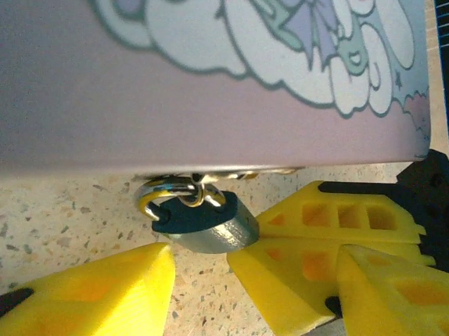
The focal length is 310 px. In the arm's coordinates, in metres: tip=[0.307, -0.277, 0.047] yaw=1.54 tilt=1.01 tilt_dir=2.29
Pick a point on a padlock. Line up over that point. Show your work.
Padlock: at (205, 225)
Spot straight below the gripper: (183, 245)
Error right in the image ≈ -0.021 m (as if seen from straight overhead; perspective puts the point's pixel right of the landing spot)
Error up in the image ≈ 0.012 m
Image right, in the arm's axes = (cos(yaw), sin(yaw)) = (cos(1.54), sin(1.54)) = (0.031, 1.000)
Image up, in the arm's axes = (-sin(yaw), cos(yaw)) = (-1.000, 0.031)
Move = error right * image right + error up * image up = -0.021 * (0.031, 1.000) + 0.012 * (-1.000, 0.031) = (-0.013, -0.021) m
Target = tip + move = (0.307, -0.277) + (-0.013, -0.021) = (0.294, -0.298) m
Distance to move = sqrt((-0.013)^2 + (-0.021)^2) = 0.025 m
Lined up already (within 0.02 m)? 0.025 >= 0.02, so no
